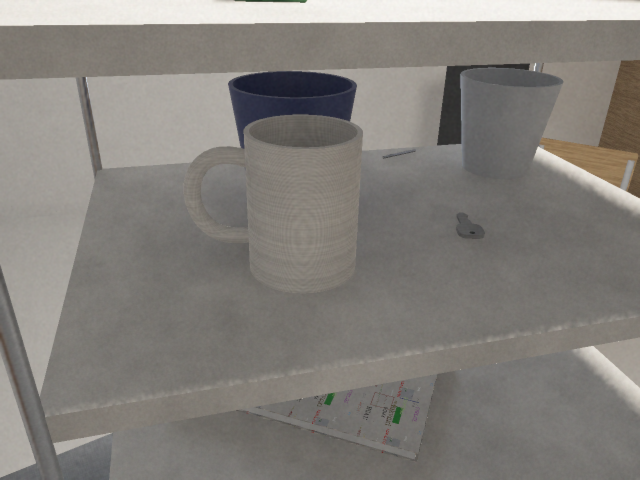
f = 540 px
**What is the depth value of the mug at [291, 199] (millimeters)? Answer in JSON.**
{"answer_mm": 286}

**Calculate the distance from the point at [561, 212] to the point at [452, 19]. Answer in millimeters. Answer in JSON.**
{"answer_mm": 266}

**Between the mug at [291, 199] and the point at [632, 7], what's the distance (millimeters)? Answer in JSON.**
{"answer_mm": 196}

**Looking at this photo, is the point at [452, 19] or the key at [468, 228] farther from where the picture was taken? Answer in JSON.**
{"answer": "key at [468, 228]"}

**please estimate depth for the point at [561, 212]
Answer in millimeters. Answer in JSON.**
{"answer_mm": 421}

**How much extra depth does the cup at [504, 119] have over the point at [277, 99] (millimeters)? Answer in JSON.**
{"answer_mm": 113}

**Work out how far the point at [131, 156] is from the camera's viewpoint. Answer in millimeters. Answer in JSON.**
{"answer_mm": 3586}

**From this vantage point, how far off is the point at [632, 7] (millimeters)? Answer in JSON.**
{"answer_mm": 271}

